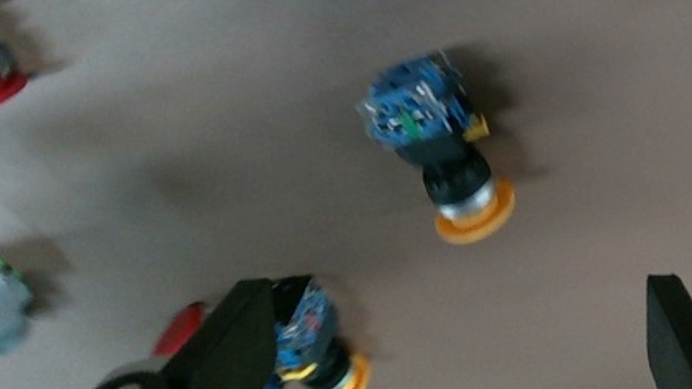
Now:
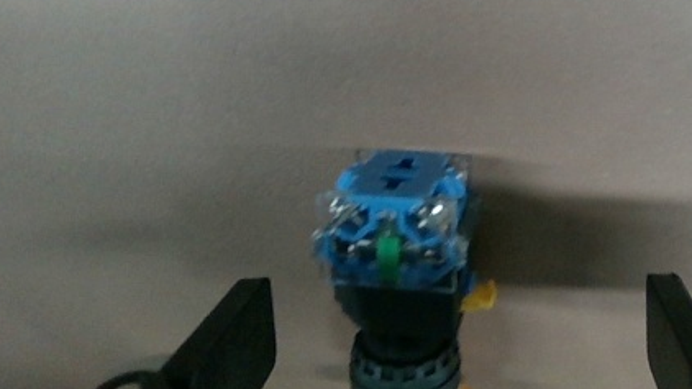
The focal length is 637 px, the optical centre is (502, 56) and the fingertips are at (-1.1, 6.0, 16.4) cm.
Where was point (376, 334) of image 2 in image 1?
[426, 165]
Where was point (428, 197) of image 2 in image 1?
[414, 86]
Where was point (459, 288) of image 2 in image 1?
[455, 129]
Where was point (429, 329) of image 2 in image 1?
[452, 154]
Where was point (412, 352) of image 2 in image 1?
[449, 168]
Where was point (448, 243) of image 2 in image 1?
[434, 108]
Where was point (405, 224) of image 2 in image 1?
[408, 105]
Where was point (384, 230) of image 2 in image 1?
[400, 111]
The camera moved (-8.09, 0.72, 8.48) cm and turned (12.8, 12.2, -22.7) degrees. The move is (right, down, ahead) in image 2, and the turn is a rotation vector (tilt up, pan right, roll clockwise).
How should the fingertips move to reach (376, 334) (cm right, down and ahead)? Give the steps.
Same point in image 1: (426, 165)
Lens distortion: small
Corrected for the turn = (426, 165) rotated by (-12.8, -12.2, 22.7) degrees = (204, 255)
Parallax in x = 204 - 376 = -172 px
Pixels from centre = 204 - 502 = -298 px
Depth = (focal length · move right - pixels from centre · move ahead) / parallax = (637 · (-8.09) - (-298) · 8.48) / (-172) = (-5153.33 - (-2527.04)) / (-172) = -2626.29 / (-172) = 15.3 cm
Right of the camera = (x - centre x) · depth / focal length = (376 - 502) · 15.3 / 637 = -3.0 cm
Down from the camera = (y - centre y) · depth / focal length = (334 - 56) · 15.3 / 637 = 6.7 cm
From the fingertips = (right, down, depth) - fingertips = (-3.0, 6.7, 15.3) - (-1.1, 6.0, 16.4) = (-1.9, 0.7, -1.1) cm
Between the fingers? yes
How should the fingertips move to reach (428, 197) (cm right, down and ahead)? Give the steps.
Same point in image 1: (414, 86)
Lens distortion: small
Corrected for the turn = (414, 86) rotated by (-12.8, -12.2, 22.7) degrees = (233, 167)
Parallax in x = 233 - 428 = -195 px
Pixels from centre = 233 - 502 = -269 px
Depth = (focal length · move right - pixels from centre · move ahead) / parallax = (637 · (-8.09) - (-269) · 8.48) / (-195) = (-5153.33 - (-2281.12)) / (-195) = -2872.21 / (-195) = 14.7 cm
Right of the camera = (x - centre x) · depth / focal length = (428 - 502) · 14.7 / 637 = -1.7 cm
Down from the camera = (y - centre y) · depth / focal length = (197 - 56) · 14.7 / 637 = 3.3 cm
From the fingertips = (right, down, depth) - fingertips = (-1.7, 3.3, 14.7) - (-1.1, 6.0, 16.4) = (-0.6, -2.7, -1.7) cm
Between the fingers? no
